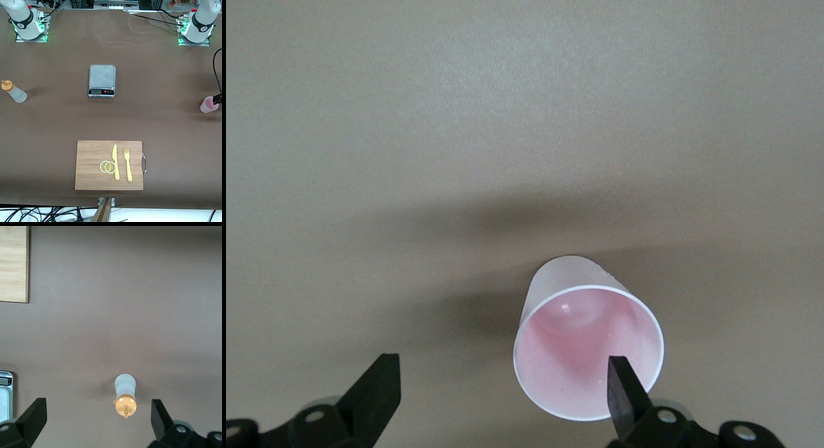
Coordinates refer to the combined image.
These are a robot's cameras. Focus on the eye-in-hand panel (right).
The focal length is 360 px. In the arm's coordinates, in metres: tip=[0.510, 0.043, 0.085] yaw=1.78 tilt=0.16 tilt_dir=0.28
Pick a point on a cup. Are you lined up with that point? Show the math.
Cup: at (586, 350)
Where the gripper would land: (511, 282)
Gap right in the image: about 0.049 m
Gap up in the image: about -0.035 m
Image right, in the arm's axes = (cos(yaw), sin(yaw)) = (cos(1.78), sin(1.78)) = (-0.208, 0.978)
Image up, in the arm's axes = (-sin(yaw), cos(yaw)) = (-0.978, -0.208)
Move = gap right * image right + gap up * image up = 0.049 * (-0.208, 0.978) + (-0.035) * (-0.978, -0.208) = (0.024, 0.055) m
New position = tip + move = (0.510, 0.043) + (0.024, 0.055) = (0.534, 0.098) m
Length of the move = sqrt(0.024^2 + 0.055^2) = 0.060 m
Lined up (within 0.02 m)? 0.060 >= 0.02, so no
